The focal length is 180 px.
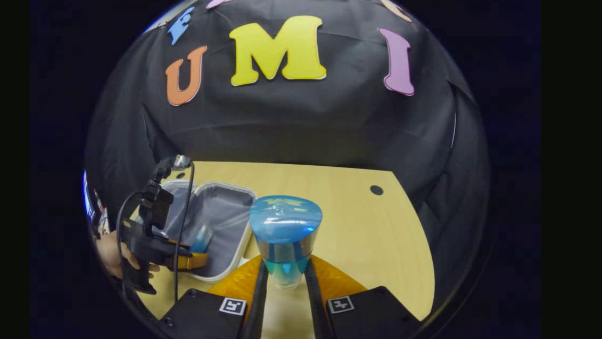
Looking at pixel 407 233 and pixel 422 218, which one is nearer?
pixel 407 233

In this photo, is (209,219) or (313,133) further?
(313,133)

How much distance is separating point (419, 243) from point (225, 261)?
50.3 centimetres

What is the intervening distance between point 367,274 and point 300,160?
566 millimetres

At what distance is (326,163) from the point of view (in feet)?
2.463

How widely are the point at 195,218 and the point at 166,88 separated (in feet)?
2.424

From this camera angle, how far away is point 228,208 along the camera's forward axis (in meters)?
0.450

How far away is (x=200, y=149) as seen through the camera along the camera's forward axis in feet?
2.385

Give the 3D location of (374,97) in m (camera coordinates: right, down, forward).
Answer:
(0.281, -0.317, 0.574)

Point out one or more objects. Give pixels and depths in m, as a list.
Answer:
- blue bottle (285, 236): 0.079 m

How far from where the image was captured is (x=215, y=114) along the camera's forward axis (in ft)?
2.089

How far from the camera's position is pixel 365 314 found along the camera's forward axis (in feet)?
0.151

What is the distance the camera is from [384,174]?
0.666m

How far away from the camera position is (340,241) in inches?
15.32

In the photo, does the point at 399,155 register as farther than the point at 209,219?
Yes

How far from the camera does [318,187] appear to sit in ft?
1.918

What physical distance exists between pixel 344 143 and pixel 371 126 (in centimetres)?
14.1

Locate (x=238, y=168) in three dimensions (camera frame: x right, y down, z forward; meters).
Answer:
(-0.259, -0.009, 0.704)
